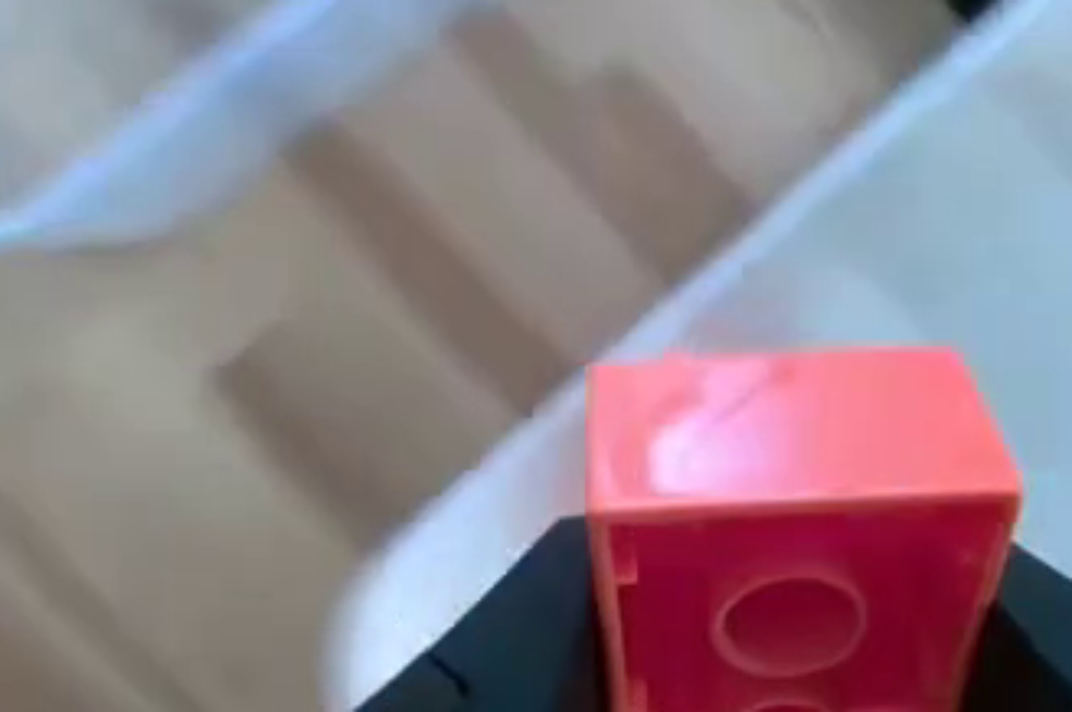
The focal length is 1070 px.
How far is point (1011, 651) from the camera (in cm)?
7.7
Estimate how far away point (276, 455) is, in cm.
22.2
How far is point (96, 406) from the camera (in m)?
0.21
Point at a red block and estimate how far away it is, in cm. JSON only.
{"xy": [802, 475], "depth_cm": 8.1}
